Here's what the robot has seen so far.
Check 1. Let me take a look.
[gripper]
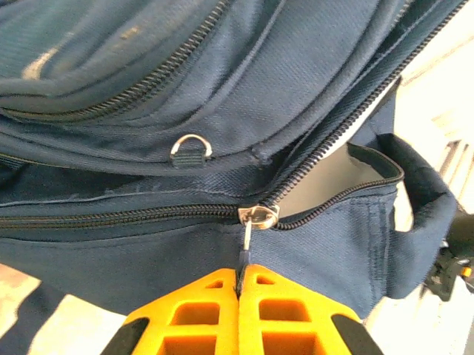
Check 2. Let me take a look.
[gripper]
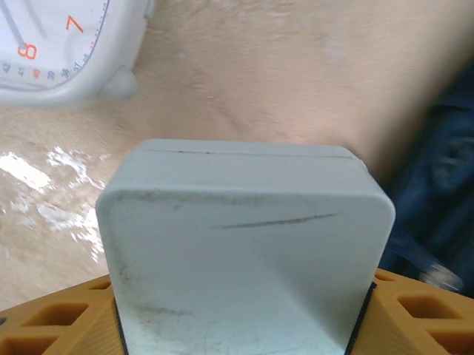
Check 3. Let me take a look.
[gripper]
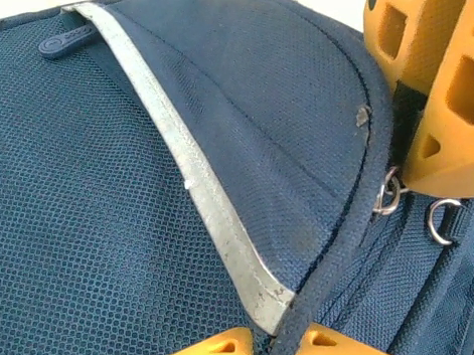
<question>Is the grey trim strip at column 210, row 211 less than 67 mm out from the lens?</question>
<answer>No</answer>
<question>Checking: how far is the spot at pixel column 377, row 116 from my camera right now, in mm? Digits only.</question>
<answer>75</answer>
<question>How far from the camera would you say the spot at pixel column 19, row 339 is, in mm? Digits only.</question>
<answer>119</answer>
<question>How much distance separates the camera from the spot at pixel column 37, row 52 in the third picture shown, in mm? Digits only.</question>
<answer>204</answer>
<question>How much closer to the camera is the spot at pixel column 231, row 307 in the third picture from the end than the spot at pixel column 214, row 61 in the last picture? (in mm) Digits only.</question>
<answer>62</answer>
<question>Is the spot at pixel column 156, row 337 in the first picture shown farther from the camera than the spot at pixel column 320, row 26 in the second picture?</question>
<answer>No</answer>
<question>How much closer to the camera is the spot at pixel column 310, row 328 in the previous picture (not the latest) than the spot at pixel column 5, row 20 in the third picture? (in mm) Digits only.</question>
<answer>146</answer>
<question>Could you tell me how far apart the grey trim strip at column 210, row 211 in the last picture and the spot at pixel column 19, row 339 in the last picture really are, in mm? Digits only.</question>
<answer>73</answer>
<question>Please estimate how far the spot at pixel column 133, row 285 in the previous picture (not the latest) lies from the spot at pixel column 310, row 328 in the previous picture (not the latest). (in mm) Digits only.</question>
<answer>45</answer>
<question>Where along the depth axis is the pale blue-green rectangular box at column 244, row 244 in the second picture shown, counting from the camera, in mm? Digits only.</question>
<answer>60</answer>
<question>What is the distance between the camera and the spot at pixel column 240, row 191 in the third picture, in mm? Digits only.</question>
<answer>92</answer>
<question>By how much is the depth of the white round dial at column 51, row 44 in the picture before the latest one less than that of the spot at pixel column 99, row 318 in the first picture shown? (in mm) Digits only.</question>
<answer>139</answer>
